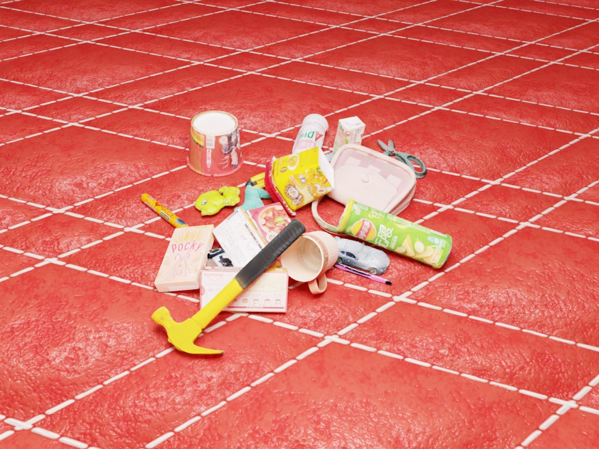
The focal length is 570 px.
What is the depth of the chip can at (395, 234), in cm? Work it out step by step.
Opposite edges: (342, 214), (449, 254)
True span across the view ~ 22.6 cm
Apparent span = sqrt((449 - 342)**2 + (254 - 214)**2) = 114 px
Distance from the camera = focal length * true span / apparent span = 570 * 22.6 / 114 = 113.0 cm
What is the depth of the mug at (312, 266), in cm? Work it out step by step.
Opposite edges: (329, 233), (295, 280)
True span across the view ~ 10.8 cm
Apparent span = sqrt((329 - 295)**2 + (280 - 233)**2) = 58 px
Distance from the camera = focal length * true span / apparent span = 570 * 10.8 / 58 = 106.1 cm
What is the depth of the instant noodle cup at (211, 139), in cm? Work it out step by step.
Opposite edges: (215, 110), (215, 176)
True span across the view ~ 15.4 cm
Apparent span = 176 - 110 = 66 px
Distance from the camera = focal length * true span / apparent span = 570 * 15.4 / 66 = 133.0 cm
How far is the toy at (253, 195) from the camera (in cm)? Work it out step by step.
Opposite edges: (244, 197), (270, 197)
True span across the view ~ 5.8 cm
Apparent span = 270 - 244 = 26 px
Distance from the camera = focal length * true span / apparent span = 570 * 5.8 / 26 = 127.2 cm
